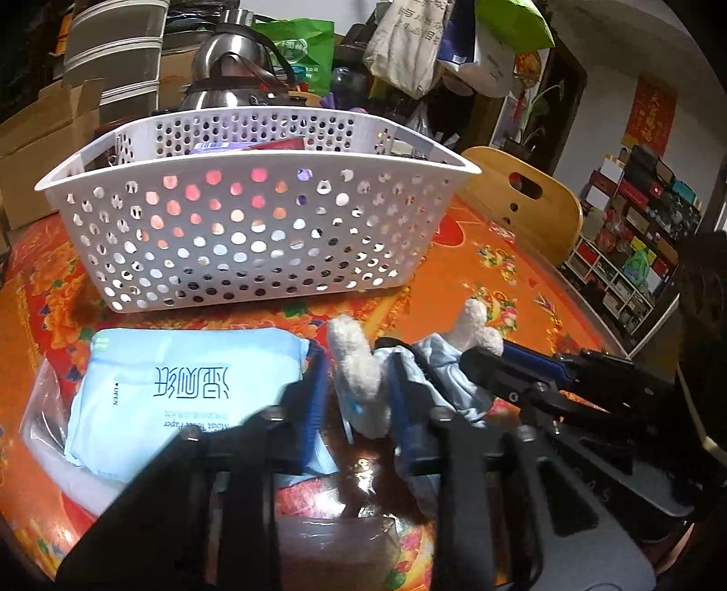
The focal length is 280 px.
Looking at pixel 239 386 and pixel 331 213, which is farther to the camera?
pixel 331 213

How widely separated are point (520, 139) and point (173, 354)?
2440mm

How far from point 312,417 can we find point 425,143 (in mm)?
231

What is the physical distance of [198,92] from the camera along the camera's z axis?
0.944 ft

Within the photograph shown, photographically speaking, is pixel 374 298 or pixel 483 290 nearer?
pixel 374 298

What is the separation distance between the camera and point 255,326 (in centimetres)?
19.3

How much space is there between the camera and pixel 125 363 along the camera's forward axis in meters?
0.11

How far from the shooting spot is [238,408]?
0.382 feet

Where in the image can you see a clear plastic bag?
(41, 418)

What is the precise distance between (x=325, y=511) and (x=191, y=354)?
0.355 feet

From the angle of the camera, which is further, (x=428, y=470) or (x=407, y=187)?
(x=407, y=187)

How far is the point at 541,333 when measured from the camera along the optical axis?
0.25m

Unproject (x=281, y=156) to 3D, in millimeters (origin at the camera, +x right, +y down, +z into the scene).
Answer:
(-35, -61, 118)

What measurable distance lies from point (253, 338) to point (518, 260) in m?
0.36

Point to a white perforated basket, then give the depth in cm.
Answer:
[255,237], 14.9 cm

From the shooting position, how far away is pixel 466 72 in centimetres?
55.9

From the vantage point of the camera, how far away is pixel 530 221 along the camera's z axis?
0.61 meters

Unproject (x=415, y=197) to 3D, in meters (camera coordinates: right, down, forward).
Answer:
(0.038, -0.056, 0.167)

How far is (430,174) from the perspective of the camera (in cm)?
15.6
